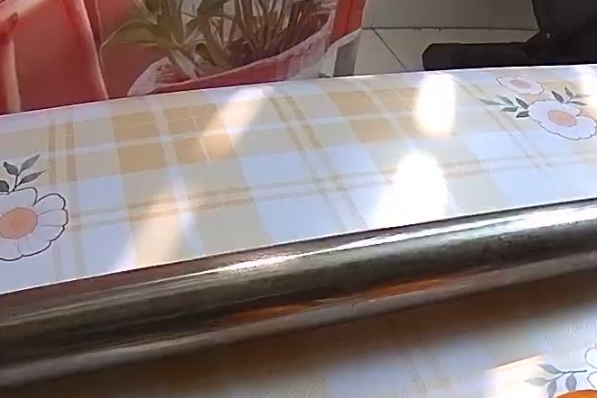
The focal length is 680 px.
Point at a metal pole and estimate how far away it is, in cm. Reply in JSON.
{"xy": [1, 340], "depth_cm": 16.7}
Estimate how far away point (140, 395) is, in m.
0.189
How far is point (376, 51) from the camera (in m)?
1.328
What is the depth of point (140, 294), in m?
0.182
